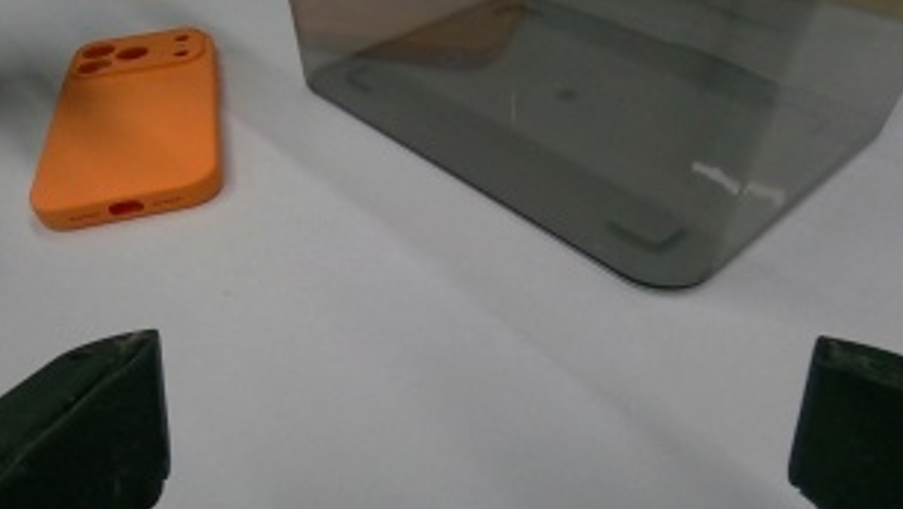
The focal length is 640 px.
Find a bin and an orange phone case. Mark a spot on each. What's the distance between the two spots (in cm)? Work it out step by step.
Bin: pixel (642, 89), depth ≈ 17.7 cm
Orange phone case: pixel (130, 148), depth ≈ 27.4 cm
Offset in the image plane ≈ 18.6 cm
Depth offset = 27.4 - 17.7 = 9.7 cm
Distance = √(offset in the image plane² + depth offset²) = √(18.6² + 9.7²) = 21.0 cm
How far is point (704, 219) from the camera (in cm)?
19.2
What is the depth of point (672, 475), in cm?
16.6
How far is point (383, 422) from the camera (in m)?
0.183
